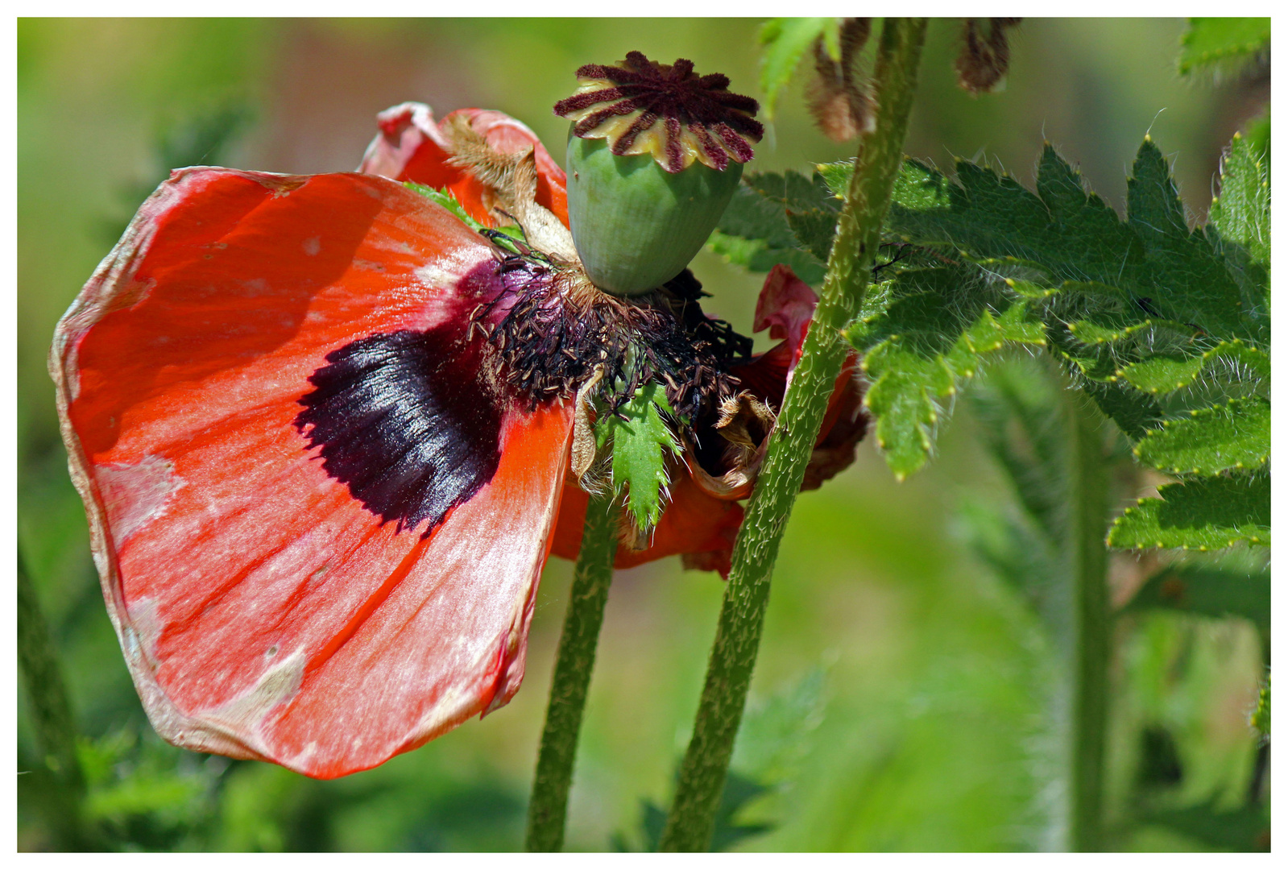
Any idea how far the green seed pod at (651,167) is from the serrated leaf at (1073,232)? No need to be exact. 2 inches.
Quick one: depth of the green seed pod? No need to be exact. 8 inches.
